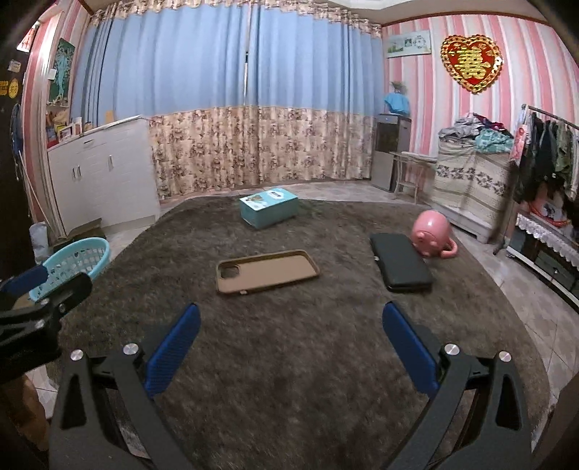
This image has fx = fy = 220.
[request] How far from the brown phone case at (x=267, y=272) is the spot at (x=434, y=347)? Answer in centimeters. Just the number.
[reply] 28.1
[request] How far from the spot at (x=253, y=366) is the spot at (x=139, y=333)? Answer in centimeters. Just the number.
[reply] 15.0
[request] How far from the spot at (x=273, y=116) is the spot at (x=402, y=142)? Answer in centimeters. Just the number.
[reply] 163.7
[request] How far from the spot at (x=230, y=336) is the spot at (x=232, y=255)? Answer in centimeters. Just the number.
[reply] 17.1
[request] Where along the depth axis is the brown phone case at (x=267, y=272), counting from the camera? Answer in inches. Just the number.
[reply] 13.1
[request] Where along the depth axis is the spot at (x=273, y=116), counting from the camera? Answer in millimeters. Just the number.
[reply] 2234
